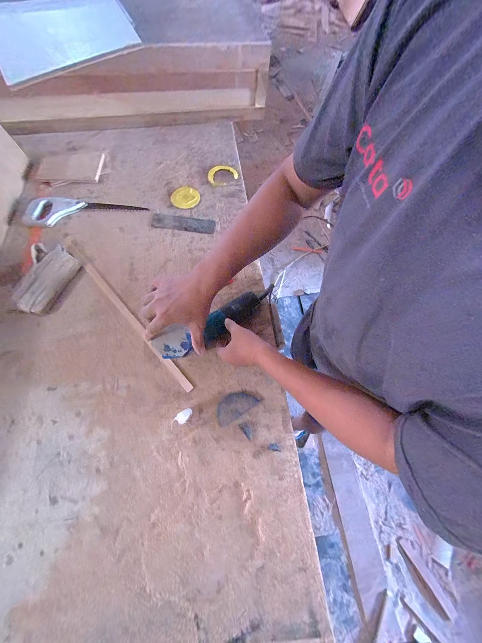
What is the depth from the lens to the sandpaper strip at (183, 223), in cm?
69.3
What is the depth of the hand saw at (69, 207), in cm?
68.2
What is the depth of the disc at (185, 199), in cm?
72.6
